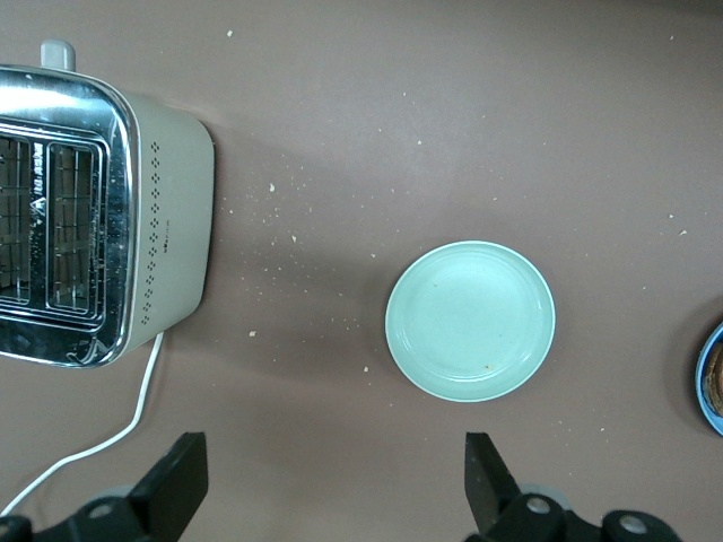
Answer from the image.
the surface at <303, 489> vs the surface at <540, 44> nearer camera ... the surface at <540, 44>
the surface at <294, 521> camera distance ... 61.1 cm
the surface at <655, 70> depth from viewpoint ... 47.7 cm
